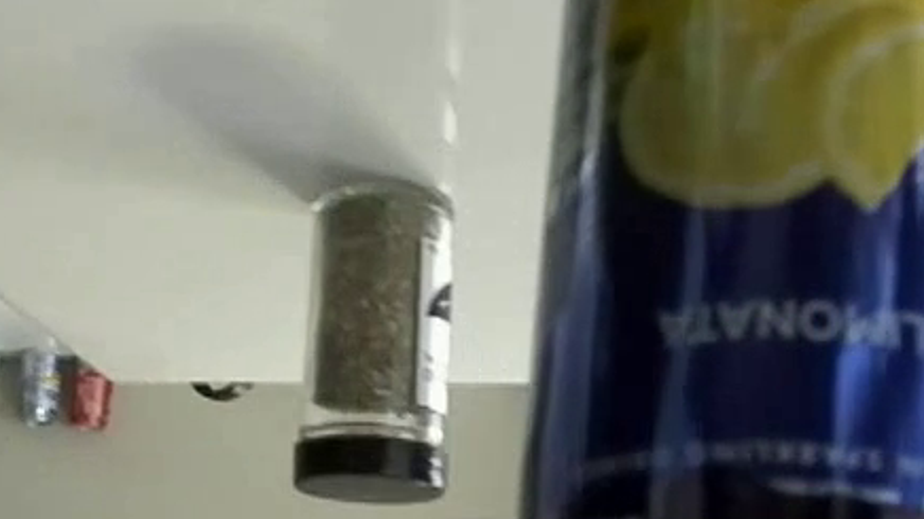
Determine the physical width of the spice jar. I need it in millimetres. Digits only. 40
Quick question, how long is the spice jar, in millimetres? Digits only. 92
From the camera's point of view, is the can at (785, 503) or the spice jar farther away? spice jar
